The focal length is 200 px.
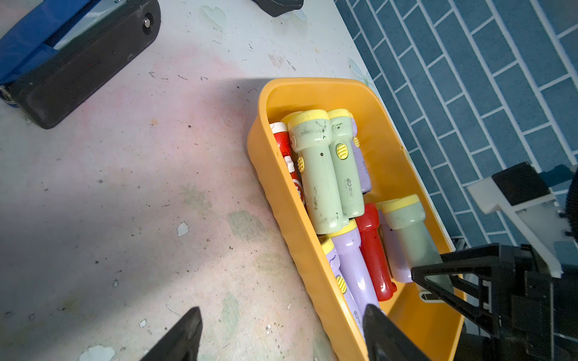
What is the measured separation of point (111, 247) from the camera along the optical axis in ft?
0.525

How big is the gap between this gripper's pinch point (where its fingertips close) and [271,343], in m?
0.143

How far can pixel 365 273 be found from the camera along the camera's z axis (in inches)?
9.44

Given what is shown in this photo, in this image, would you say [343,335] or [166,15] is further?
[166,15]

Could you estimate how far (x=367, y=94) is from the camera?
1.028ft

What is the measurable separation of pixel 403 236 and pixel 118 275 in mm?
309

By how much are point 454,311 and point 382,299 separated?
4.72 inches

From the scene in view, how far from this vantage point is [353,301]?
0.740ft

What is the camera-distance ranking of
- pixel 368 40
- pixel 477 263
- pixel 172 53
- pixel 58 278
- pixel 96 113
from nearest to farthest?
pixel 58 278 < pixel 96 113 < pixel 477 263 < pixel 172 53 < pixel 368 40

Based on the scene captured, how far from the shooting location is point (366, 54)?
56.4 centimetres

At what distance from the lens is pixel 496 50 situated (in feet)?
1.296

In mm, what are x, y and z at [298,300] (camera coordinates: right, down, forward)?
(19, 116, 234)

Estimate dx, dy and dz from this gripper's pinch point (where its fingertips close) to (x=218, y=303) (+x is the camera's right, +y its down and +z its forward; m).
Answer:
(-0.060, 0.046, 0.094)

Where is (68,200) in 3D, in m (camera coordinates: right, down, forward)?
(-0.163, 0.005, 0.154)

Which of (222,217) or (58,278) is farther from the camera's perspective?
(222,217)

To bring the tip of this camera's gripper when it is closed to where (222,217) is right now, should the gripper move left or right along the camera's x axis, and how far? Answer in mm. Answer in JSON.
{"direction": "left", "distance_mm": 63}

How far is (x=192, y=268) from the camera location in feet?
0.609

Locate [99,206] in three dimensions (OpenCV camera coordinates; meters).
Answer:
(-0.147, 0.010, 0.163)

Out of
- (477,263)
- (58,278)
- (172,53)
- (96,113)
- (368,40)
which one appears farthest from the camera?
(368,40)

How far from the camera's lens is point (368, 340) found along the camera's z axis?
87 mm

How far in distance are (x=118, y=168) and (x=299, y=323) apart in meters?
0.231

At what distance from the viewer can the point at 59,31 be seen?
161 millimetres

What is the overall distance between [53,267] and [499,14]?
71.0 cm

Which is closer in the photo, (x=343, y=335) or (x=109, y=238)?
(x=109, y=238)

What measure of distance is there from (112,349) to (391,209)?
308mm

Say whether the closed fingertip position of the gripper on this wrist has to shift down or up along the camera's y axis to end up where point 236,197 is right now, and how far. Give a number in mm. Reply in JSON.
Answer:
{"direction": "up", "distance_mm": 45}

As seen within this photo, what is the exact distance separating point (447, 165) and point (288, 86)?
0.514 m
